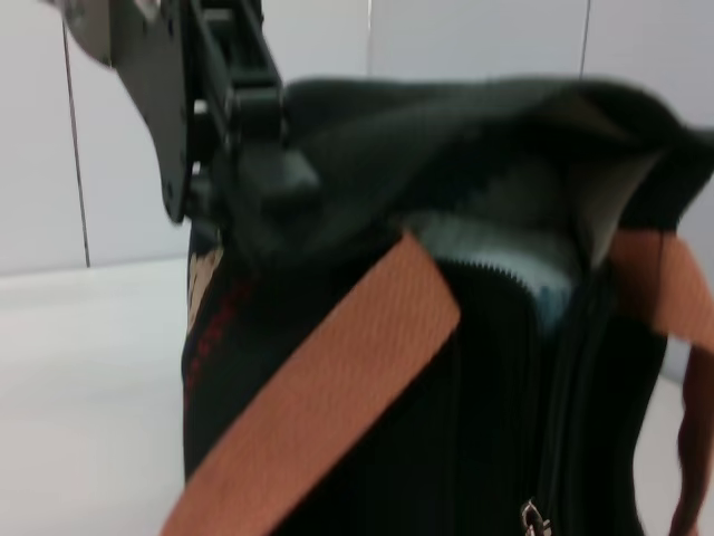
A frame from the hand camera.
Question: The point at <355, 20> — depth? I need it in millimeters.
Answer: 928

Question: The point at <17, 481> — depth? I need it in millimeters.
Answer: 434

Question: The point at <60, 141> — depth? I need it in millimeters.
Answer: 796

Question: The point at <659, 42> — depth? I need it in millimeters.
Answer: 582

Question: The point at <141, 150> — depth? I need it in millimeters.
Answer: 842

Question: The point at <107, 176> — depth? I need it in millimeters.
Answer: 833

